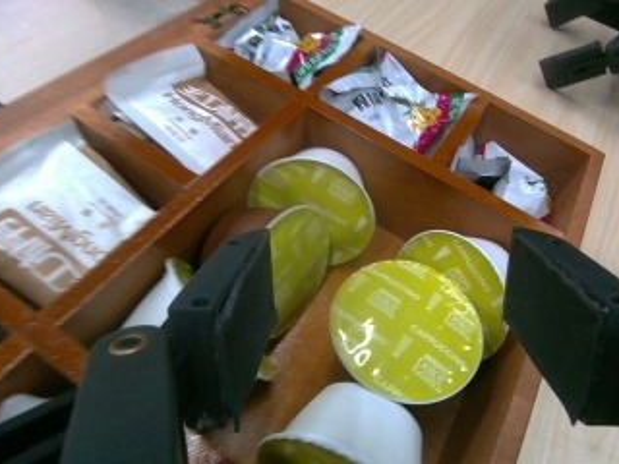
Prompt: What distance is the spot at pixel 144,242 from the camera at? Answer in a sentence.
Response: The picture puts the spot at pixel 144,242 at a depth of 13.7 centimetres.

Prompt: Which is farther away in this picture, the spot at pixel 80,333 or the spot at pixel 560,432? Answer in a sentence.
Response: Of the spot at pixel 80,333 and the spot at pixel 560,432, the one with the larger depth is the spot at pixel 560,432.

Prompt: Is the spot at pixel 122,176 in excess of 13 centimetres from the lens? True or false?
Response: true

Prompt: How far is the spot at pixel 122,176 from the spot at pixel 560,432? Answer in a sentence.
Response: The distance of the spot at pixel 122,176 from the spot at pixel 560,432 is about 20.7 centimetres.

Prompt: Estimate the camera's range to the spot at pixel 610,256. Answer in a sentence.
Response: Seen from the camera, the spot at pixel 610,256 lies at a depth of 21.8 centimetres.

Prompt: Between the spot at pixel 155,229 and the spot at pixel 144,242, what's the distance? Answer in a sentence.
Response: The spot at pixel 144,242 lies at a distance from the spot at pixel 155,229 of about 0.6 centimetres.

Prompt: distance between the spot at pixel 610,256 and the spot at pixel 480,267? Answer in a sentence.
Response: Going straight from the spot at pixel 610,256 to the spot at pixel 480,267 covers 12.7 centimetres.

